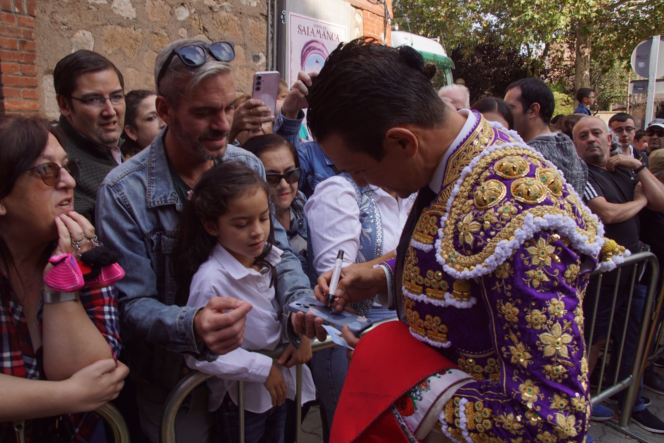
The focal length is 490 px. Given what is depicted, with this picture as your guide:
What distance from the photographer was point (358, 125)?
4.29 ft

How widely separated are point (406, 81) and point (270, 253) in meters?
1.07

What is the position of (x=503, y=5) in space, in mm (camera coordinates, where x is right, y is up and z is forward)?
(6487, 8193, 18453)

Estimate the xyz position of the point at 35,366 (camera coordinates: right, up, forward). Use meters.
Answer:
(-0.94, -0.46, 1.54)

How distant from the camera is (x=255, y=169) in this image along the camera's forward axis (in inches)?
92.5

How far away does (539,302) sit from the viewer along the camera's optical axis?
1.06 meters

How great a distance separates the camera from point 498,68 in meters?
23.0

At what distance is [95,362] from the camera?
153cm

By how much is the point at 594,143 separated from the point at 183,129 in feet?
10.7

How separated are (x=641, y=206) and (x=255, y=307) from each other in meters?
3.27

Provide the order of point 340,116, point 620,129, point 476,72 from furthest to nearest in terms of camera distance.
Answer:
point 476,72, point 620,129, point 340,116

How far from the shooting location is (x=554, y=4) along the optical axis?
55.9 feet

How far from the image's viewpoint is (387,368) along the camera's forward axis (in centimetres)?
136

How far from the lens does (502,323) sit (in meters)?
1.12

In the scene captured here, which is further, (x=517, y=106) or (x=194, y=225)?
(x=517, y=106)

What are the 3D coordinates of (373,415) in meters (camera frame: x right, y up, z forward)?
(0.11, -0.54, 1.34)

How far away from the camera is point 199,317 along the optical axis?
1644mm

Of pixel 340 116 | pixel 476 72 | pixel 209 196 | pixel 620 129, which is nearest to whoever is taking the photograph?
pixel 340 116

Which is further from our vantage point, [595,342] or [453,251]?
[595,342]

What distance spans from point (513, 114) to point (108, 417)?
3.63m

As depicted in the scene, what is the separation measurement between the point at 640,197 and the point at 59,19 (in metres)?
5.18

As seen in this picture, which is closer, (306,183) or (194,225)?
(194,225)

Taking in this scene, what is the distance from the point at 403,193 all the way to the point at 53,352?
1.17 metres
